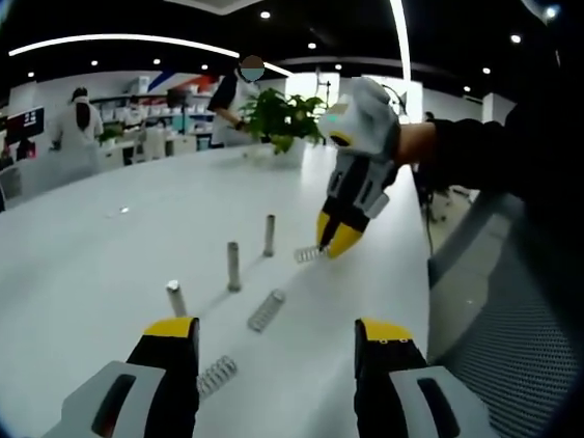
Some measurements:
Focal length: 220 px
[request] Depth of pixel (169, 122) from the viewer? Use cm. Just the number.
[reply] 334.5
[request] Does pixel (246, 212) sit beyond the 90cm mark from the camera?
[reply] no
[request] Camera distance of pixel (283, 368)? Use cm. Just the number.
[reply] 14.9
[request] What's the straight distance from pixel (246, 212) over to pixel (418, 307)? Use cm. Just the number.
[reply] 34.8
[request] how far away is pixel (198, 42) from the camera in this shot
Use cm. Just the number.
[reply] 305.0
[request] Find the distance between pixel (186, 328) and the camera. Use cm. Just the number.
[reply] 8.6
